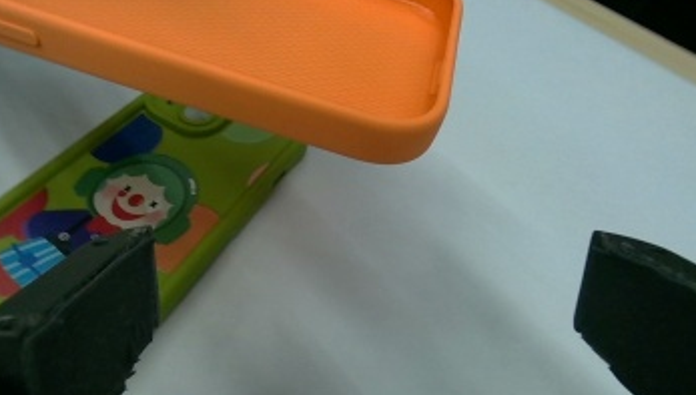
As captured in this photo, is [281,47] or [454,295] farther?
[454,295]

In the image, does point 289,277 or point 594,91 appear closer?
point 289,277

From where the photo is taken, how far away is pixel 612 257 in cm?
7.9

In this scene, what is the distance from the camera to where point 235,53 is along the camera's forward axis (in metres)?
0.108

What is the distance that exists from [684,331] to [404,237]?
12.1cm

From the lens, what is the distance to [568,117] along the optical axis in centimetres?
25.8

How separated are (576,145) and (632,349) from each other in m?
0.190

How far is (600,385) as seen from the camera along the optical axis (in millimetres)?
162

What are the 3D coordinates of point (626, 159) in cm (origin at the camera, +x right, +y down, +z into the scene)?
(14.9, -2.0, 24.3)

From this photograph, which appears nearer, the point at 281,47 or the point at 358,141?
the point at 358,141

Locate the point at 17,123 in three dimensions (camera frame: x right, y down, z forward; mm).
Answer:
(-148, -33, 186)

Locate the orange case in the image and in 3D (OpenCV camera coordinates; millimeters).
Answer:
(229, 37), at (-31, -41, 112)

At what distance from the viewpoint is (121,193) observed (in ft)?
0.530

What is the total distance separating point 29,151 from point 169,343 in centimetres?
10.9

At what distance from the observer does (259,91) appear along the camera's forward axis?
87mm

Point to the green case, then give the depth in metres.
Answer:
[129,209], 0.158 metres

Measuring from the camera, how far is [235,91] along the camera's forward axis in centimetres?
8.7

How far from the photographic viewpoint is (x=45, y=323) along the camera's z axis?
0.052 metres

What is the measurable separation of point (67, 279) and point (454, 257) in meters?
0.151
